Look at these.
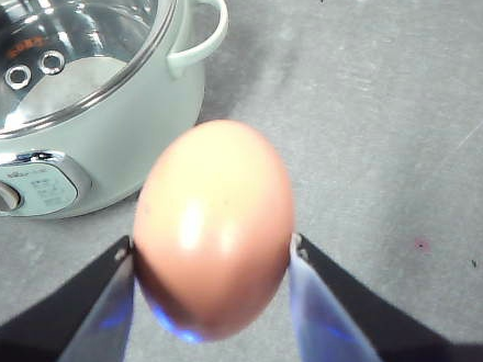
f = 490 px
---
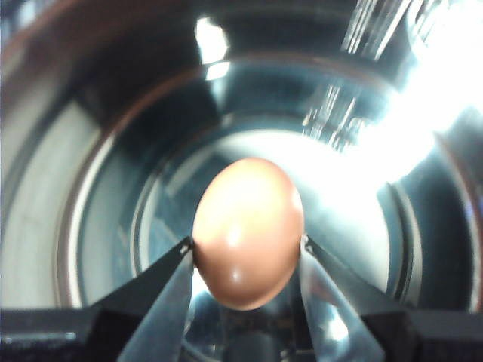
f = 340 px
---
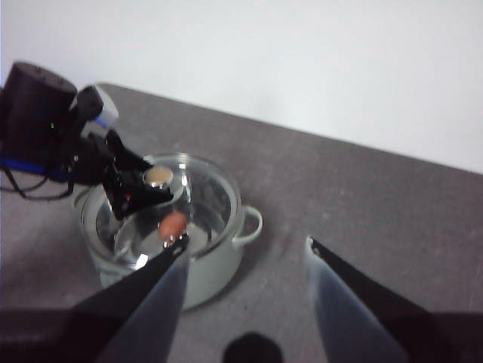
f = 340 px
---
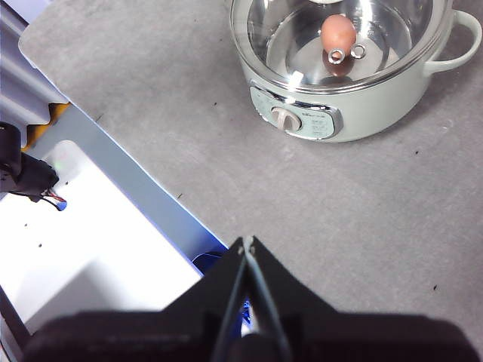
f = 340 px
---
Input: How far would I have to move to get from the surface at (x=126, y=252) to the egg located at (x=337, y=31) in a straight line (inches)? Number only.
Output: 16.1
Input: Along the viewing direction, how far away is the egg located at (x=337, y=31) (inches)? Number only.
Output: 16.4
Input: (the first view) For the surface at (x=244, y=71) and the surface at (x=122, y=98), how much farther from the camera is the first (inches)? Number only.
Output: 6.3
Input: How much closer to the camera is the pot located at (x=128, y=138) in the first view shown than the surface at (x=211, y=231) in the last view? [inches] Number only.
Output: 4.9
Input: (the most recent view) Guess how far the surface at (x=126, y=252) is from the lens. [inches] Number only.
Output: 19.1
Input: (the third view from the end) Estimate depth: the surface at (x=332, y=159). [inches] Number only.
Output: 7.4
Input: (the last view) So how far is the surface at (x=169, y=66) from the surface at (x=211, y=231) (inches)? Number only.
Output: 12.1
